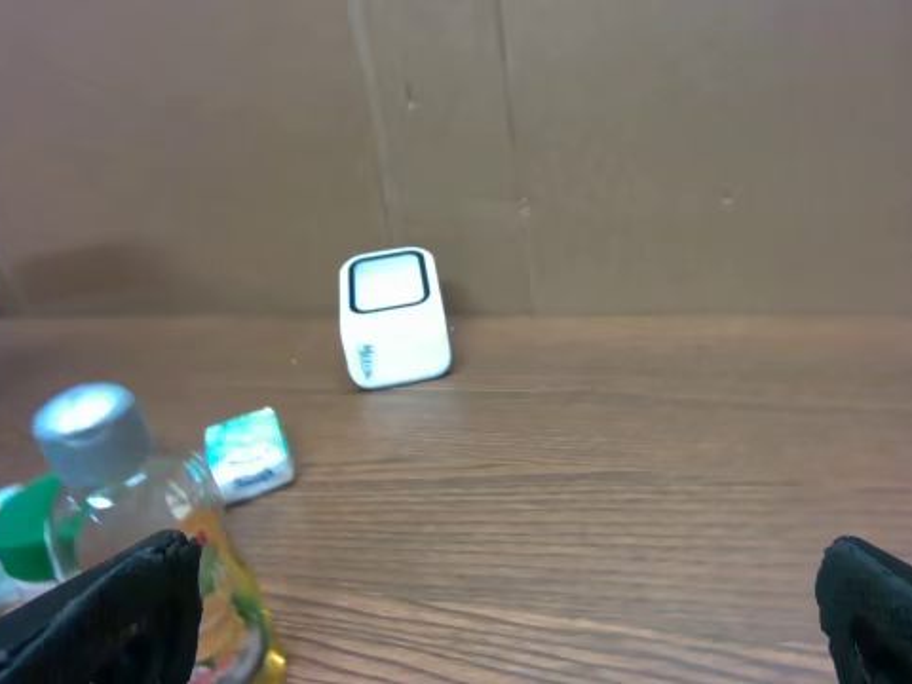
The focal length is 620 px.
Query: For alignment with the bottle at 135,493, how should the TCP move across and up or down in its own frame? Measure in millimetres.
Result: 142 millimetres left, 72 millimetres down
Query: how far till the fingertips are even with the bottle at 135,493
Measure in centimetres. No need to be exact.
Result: 11 centimetres
